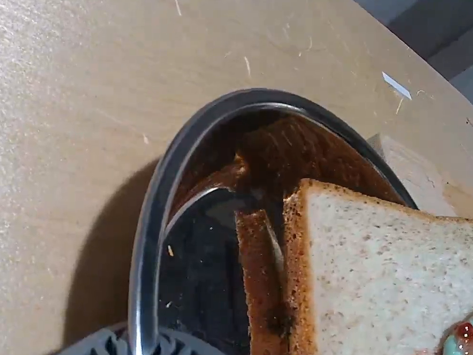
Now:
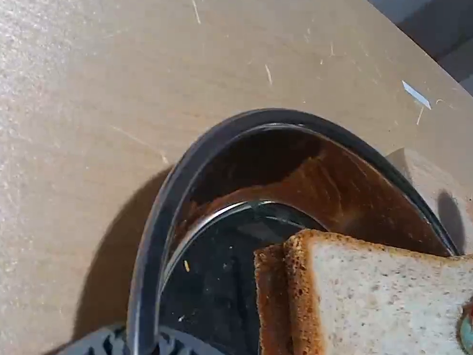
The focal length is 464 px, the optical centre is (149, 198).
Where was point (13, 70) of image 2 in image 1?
[5, 58]
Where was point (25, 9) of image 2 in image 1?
[16, 4]
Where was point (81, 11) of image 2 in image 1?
[68, 6]
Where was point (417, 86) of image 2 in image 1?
[398, 78]
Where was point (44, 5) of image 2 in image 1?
[34, 0]
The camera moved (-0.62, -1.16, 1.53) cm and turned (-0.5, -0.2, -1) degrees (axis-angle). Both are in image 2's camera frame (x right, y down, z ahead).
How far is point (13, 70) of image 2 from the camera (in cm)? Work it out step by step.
In image 1: (5, 58)
Lens distortion: small
With the camera's turn undone = (5, 58) rotated by (0.5, 0.2, 1) degrees = (9, 51)
Parallax in y = 51 − 70 = -19 px
Pixels from centre = 51 − 198 = -147 px
Depth = (focal length × move down − pixels from centre × move ahead) / parallax = (464 × (-1.16) − (-147) × 1.53) / (-19) = (-538.24 − (-224.91)) / (-19) = -313.33 / (-19) = 16.5 cm
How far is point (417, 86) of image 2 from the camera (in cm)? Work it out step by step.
In image 1: (398, 78)
Lens distortion: too large to triangulate
Estimated depth ≈ 40.2 cm
